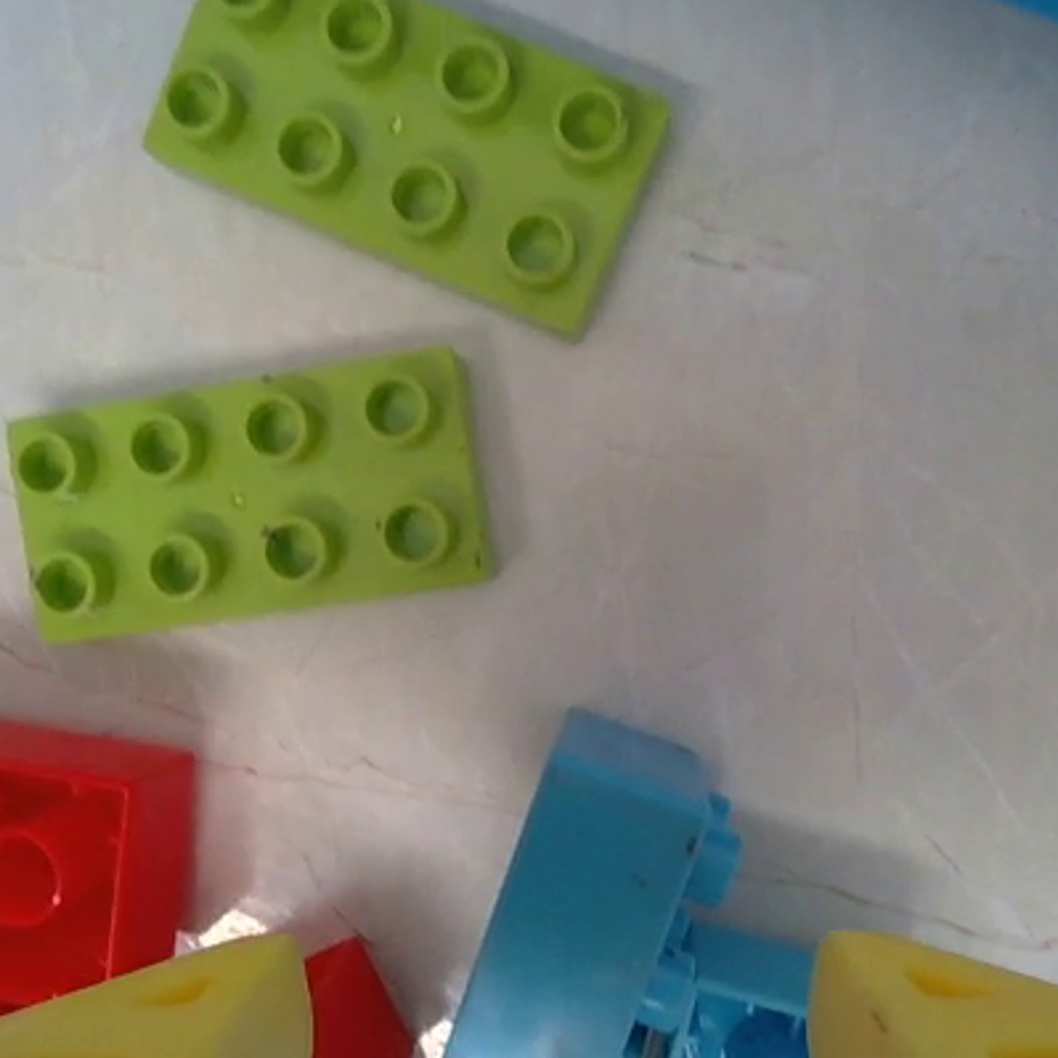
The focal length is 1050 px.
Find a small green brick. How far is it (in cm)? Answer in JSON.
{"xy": [335, 99], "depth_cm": 13.6}
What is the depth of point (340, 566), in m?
0.14
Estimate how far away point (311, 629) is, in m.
0.15
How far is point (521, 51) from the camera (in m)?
0.13
